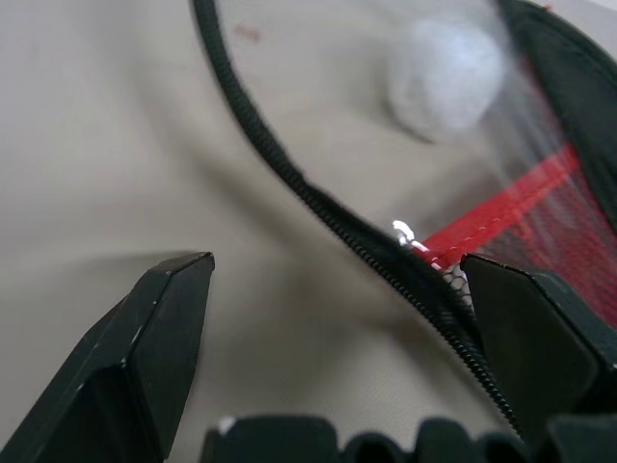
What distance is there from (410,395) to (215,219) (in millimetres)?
75

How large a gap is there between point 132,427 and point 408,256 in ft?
0.241

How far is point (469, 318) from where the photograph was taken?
97 mm

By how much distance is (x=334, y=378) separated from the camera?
0.103 m

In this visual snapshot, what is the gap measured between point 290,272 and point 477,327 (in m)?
0.052

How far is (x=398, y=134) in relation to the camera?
15.1cm

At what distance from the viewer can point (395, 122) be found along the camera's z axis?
0.500 feet

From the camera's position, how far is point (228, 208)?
11.3 centimetres

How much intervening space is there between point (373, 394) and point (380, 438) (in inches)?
1.71

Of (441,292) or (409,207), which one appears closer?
(441,292)

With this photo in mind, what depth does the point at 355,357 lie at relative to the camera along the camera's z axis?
107mm

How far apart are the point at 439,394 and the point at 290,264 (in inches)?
2.15

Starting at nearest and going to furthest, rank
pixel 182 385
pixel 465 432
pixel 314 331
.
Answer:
pixel 465 432 → pixel 182 385 → pixel 314 331

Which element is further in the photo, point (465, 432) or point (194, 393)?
point (194, 393)

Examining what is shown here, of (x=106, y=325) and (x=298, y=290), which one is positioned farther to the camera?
(x=298, y=290)

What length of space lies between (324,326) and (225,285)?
0.099ft

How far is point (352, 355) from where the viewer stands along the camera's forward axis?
10.7 cm

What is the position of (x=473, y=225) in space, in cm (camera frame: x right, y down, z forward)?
(5.1, -0.2, 11.7)

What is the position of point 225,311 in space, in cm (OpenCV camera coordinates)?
(-2.3, 2.1, 10.2)

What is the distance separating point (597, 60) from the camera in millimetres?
167

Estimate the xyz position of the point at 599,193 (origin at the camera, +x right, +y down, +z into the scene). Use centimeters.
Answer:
(11.0, -1.5, 14.3)

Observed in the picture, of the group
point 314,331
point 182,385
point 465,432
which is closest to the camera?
point 465,432

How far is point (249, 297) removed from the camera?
0.347 feet
